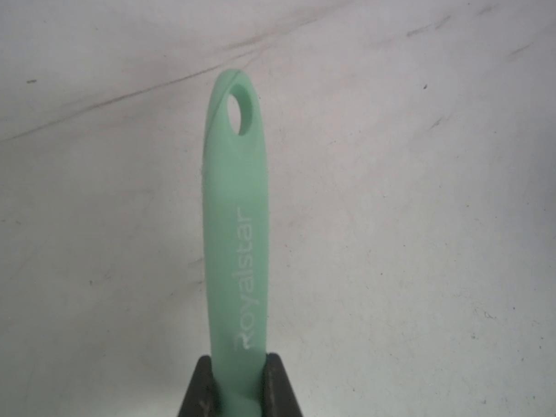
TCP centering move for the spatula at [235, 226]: 1 mm to the left, 47 mm up.
